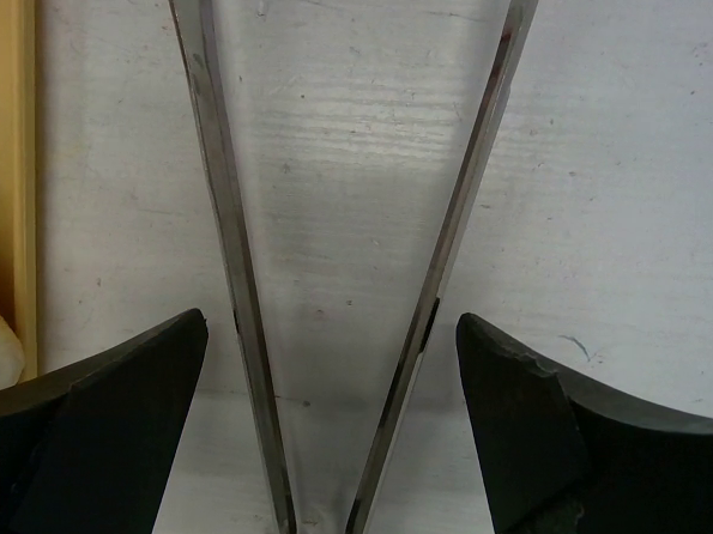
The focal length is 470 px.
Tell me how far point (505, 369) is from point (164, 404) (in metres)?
0.09

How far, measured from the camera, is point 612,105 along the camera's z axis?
14.8cm

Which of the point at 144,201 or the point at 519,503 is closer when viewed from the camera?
the point at 519,503

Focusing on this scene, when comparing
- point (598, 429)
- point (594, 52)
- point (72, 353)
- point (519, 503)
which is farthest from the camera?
point (72, 353)

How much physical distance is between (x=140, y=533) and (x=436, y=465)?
10.4 cm

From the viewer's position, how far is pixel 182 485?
17.7 centimetres

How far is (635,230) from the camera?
0.15 m

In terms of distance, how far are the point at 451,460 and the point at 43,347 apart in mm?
155

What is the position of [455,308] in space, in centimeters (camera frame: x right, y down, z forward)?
(3.4, 1.4, 16.1)

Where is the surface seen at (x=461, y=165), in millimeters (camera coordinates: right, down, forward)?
(34, -33, 153)

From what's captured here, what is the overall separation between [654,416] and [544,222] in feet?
0.30

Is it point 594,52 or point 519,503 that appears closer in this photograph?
point 519,503

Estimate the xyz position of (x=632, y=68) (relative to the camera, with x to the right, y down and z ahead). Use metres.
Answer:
(0.086, -0.062, 0.146)

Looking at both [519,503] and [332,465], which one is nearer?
[519,503]

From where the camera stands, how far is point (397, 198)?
0.510 feet

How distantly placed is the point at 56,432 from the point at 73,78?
12.5cm

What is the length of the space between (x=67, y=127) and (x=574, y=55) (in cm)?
16.6

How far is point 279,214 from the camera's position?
0.517 feet

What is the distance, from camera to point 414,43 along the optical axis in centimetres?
14.7

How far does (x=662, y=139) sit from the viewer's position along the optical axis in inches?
5.89

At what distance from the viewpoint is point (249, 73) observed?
15.0cm

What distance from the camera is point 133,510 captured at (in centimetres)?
10.2

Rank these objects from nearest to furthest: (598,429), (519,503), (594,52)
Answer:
1. (598,429)
2. (519,503)
3. (594,52)
